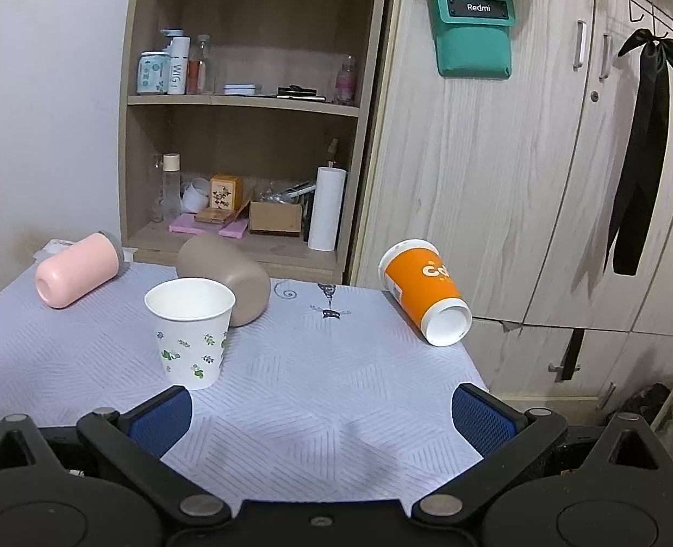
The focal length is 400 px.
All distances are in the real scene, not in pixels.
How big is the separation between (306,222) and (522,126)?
0.494 meters

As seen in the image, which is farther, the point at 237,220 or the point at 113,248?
the point at 237,220

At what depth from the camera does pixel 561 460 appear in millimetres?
76

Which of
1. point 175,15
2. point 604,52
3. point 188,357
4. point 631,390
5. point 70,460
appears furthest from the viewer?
point 631,390

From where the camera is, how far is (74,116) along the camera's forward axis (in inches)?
37.95

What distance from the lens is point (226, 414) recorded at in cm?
30.3

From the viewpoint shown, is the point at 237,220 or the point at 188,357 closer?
the point at 188,357

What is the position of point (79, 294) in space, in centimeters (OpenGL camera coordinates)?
(-29.4, -2.0, -39.7)

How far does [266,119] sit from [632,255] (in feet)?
2.823

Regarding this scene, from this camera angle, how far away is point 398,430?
0.317 m

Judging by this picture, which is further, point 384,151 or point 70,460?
point 384,151

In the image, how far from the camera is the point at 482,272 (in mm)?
751

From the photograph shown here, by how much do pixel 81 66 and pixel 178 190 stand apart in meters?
0.562

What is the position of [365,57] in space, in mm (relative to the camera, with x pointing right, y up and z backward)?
(57, 410, -689)

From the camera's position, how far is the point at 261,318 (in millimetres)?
438

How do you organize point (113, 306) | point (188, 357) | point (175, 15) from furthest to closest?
point (175, 15)
point (113, 306)
point (188, 357)

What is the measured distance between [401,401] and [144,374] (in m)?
0.234

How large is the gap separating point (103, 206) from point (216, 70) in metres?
0.554

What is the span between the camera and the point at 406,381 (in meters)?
0.377

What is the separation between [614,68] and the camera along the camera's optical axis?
0.570 metres

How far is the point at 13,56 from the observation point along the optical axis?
2.755ft

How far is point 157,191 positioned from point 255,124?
11.35 inches

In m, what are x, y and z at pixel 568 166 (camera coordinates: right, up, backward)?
(0.443, 0.208, -0.662)
